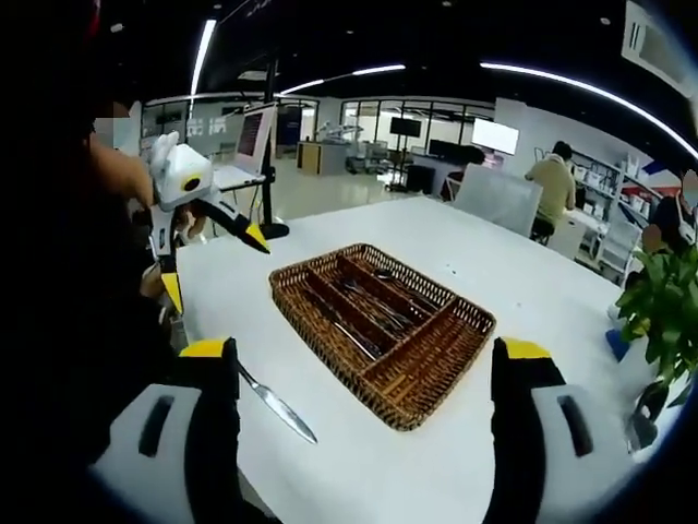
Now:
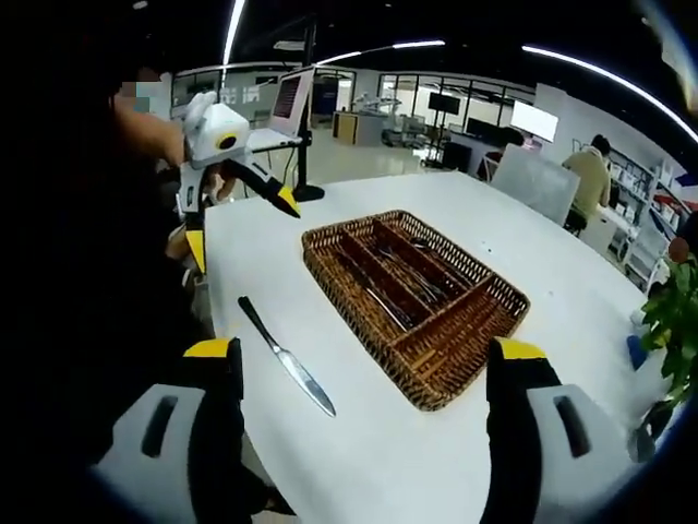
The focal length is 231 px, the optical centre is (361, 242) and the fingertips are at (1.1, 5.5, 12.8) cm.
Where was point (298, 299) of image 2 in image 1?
[271, 336]
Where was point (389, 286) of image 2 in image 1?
[355, 319]
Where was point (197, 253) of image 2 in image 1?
[173, 294]
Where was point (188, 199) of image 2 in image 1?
[160, 241]
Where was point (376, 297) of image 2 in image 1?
[344, 330]
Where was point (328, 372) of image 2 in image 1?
[305, 404]
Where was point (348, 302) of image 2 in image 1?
[317, 338]
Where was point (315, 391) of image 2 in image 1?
[295, 421]
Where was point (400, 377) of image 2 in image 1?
[373, 402]
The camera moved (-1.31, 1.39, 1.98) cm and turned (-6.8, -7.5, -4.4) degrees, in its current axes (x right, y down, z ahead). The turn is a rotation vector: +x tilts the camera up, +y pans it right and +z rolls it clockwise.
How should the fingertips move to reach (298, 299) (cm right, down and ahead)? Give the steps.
In image 1: (271, 336)
Lens distortion: too large to triangulate
Estimated depth ~ 34.5 cm
Right of the camera ~ -9.9 cm
Down from the camera ~ 8.9 cm
From the fingertips = (right, down, depth) - fingertips = (-9.9, 8.9, 34.5) - (1.1, 5.5, 12.8) = (-11.0, 3.4, 21.7) cm
Between the fingers? no
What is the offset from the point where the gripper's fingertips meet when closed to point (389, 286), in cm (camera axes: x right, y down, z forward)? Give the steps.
In image 1: (355, 319)
Lens distortion: small
Without the rotation = (355, 319) rotated by (6.8, 7.5, 4.4) degrees = (380, 290)
Parallax in x = 380 - 389 = -9 px, too small to triangulate
Estimated depth ~ 35.4 cm
Right of the camera ~ 4.5 cm
Down from the camera ~ 6.8 cm
From the fingertips = (right, down, depth) - fingertips = (4.5, 6.8, 35.4) - (1.1, 5.5, 12.8) = (3.4, 1.3, 22.6) cm
Between the fingers? no
